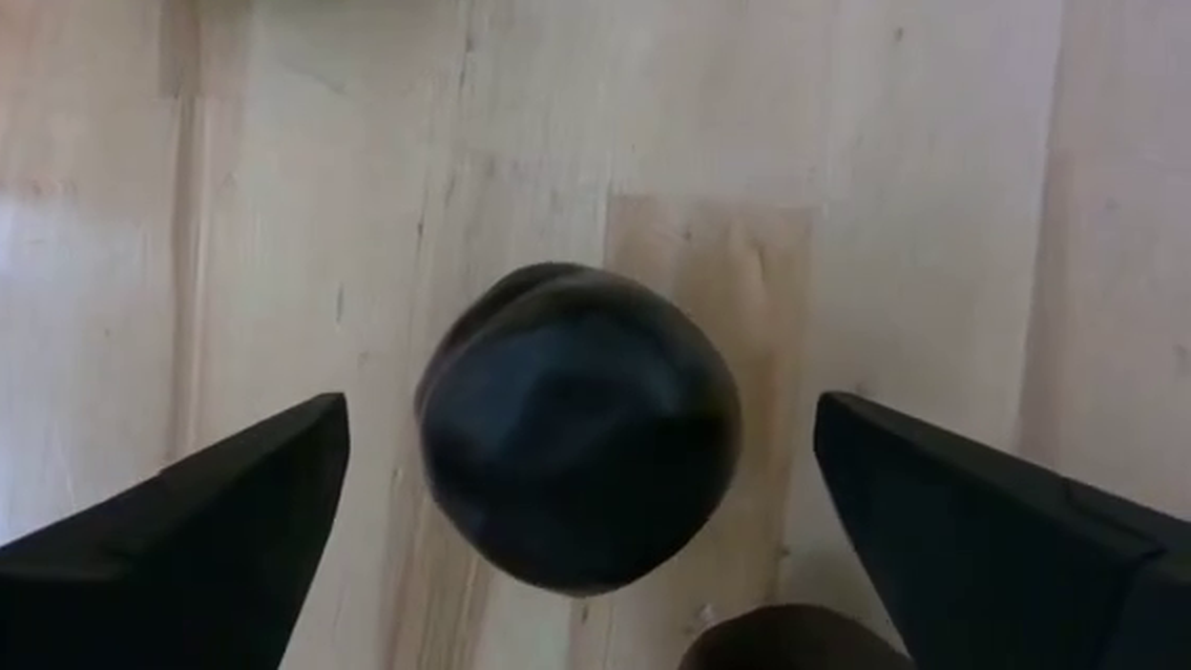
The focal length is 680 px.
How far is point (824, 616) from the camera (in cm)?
12.7
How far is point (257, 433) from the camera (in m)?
0.088
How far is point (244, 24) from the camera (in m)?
0.159
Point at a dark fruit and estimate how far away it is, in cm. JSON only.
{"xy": [576, 398], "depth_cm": 10.0}
